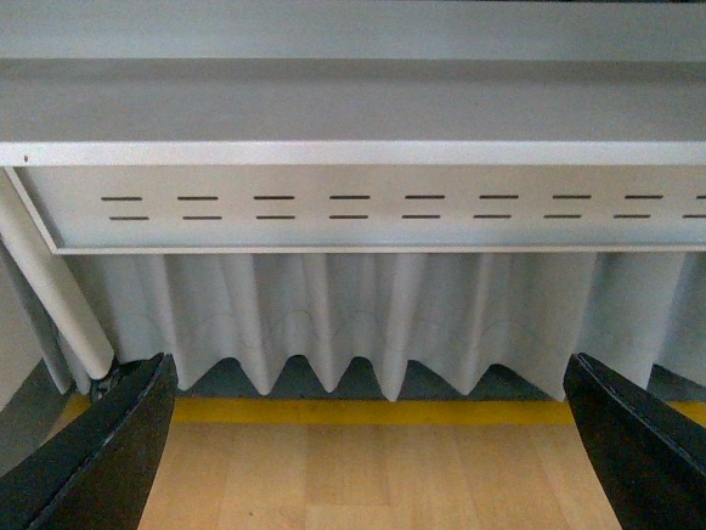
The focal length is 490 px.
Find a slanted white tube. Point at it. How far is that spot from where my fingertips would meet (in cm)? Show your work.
Where the fingertips would meet: at (361, 357), depth ≈ 10.2 cm
Slanted white tube: at (34, 266), depth ≈ 56.3 cm
Forward = object depth - fingertip depth = 56.3 - 10.2 = 46.1 cm
Right of the fingertips ≈ -34.2 cm
Down from the fingertips ≈ -0.8 cm
Distance = √(forward² + right² + down²) = √(46.1² + (-34.2)² + (-0.8)²) = 57.4 cm
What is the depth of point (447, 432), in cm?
76.5
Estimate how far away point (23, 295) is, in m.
0.67
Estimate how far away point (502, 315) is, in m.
0.77
